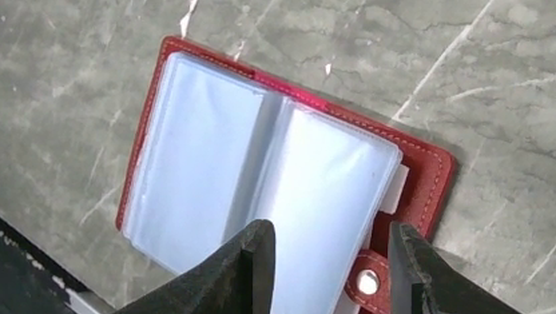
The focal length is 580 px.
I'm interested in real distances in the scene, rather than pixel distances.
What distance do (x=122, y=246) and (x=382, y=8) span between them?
0.617ft

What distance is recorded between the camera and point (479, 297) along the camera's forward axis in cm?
9.0

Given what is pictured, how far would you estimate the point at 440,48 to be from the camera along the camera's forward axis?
211 mm

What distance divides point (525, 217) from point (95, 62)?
23.9 centimetres

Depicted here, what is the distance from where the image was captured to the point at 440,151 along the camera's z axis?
206 mm

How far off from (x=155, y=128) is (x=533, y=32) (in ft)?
0.571

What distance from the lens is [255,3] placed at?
26.2 cm

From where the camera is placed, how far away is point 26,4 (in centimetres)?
36.3

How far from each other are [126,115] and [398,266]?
228 mm

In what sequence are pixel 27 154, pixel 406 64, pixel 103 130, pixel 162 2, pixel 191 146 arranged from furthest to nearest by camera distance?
1. pixel 27 154
2. pixel 103 130
3. pixel 162 2
4. pixel 191 146
5. pixel 406 64

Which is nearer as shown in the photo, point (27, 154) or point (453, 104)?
point (453, 104)

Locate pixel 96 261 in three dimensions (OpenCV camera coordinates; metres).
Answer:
(-0.098, 0.057, 0.333)

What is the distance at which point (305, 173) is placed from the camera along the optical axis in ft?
0.758

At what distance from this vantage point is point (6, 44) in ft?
1.233

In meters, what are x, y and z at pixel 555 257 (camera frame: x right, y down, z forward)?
(0.095, 0.034, 0.188)

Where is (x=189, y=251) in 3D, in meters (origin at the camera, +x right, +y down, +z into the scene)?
(-0.039, 0.043, 0.268)

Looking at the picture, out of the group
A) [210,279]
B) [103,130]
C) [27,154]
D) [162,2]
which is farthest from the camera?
[27,154]

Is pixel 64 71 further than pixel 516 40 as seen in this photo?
Yes

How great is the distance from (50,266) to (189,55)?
167 millimetres

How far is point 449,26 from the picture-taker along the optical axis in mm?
209

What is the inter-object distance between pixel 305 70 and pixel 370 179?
64mm

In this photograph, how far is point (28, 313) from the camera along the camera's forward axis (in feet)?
1.216

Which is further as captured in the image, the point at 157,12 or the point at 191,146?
the point at 157,12
